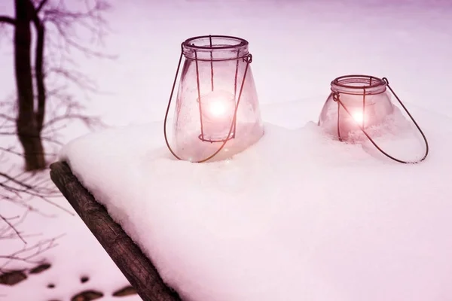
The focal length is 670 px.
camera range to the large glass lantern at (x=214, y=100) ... 0.830 m
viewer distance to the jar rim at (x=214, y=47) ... 0.819 m
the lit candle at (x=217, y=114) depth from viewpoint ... 0.830 m
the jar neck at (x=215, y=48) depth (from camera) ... 0.808 m
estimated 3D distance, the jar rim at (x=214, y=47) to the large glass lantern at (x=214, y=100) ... 0.065 m
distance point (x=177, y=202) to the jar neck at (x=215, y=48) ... 0.198 m
